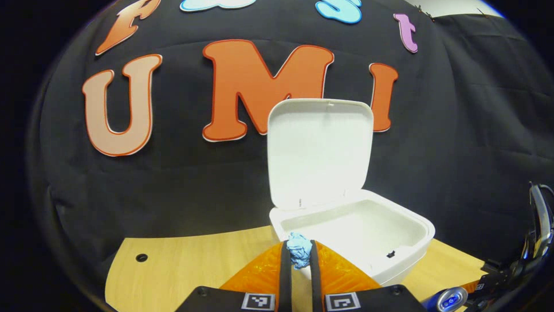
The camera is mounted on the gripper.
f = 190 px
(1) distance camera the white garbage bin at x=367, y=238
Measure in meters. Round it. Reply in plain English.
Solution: The depth of the white garbage bin at x=367, y=238 is 0.34 meters.
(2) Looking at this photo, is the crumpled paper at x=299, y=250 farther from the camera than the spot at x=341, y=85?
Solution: Nope
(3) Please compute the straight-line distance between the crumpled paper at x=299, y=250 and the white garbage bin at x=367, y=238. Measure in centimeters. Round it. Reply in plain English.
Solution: The white garbage bin at x=367, y=238 lies at a distance from the crumpled paper at x=299, y=250 of about 32 centimeters.
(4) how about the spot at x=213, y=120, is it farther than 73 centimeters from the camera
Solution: Nope
